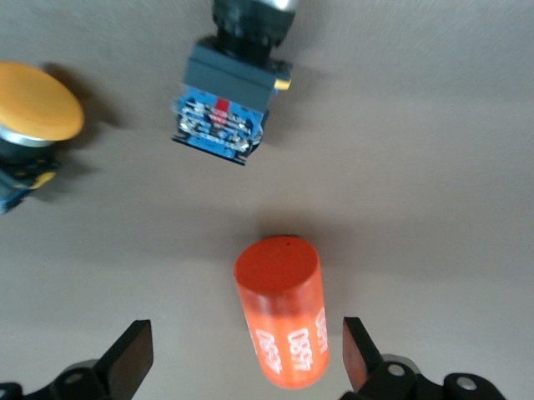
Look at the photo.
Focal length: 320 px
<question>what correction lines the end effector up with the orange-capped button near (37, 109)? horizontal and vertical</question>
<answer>8.8 centimetres to the left; 10.4 centimetres up</answer>
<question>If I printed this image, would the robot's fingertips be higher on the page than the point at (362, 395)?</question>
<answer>yes</answer>
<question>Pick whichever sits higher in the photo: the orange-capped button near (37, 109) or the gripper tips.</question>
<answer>the orange-capped button near (37, 109)</answer>
